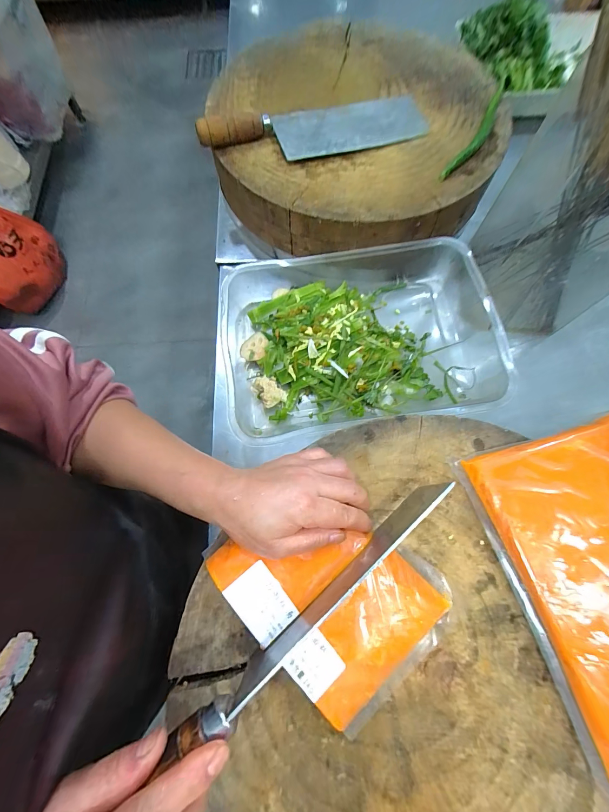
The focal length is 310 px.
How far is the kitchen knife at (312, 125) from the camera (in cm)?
45.0
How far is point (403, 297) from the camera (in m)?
0.407
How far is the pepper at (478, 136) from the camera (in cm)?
44.6
